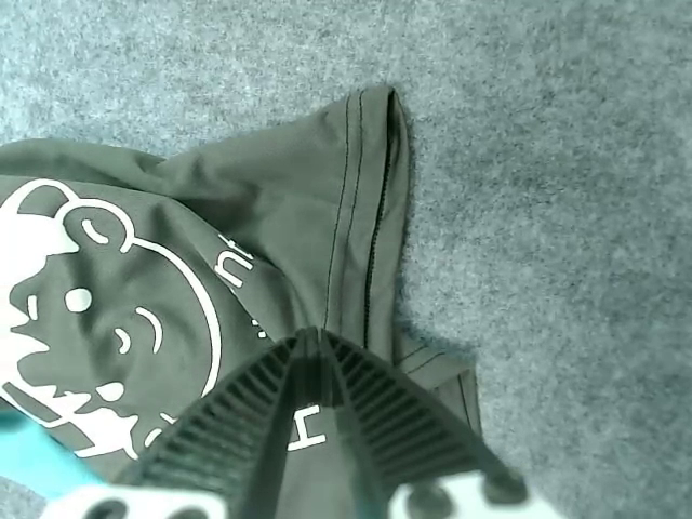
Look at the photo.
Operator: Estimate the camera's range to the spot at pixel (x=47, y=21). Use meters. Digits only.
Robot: 0.230
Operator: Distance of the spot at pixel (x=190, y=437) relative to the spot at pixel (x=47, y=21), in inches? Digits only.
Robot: 9.1
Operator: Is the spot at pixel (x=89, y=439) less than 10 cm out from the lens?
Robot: nope
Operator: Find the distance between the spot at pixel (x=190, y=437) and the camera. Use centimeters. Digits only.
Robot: 9.0
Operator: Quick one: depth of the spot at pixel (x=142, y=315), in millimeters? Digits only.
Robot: 204
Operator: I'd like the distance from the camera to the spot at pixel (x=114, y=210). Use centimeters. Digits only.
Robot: 19.5
